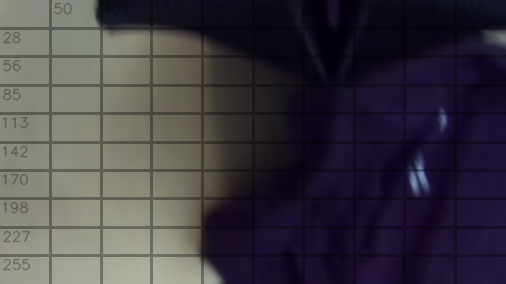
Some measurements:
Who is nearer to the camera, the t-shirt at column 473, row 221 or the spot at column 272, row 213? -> the spot at column 272, row 213
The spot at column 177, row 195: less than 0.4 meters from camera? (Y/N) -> Y
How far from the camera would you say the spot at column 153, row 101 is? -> 0.196 meters
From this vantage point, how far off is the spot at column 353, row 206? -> 0.223 meters
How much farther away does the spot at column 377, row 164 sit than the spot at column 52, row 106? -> 0.057 meters
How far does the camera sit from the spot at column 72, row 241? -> 0.179 meters
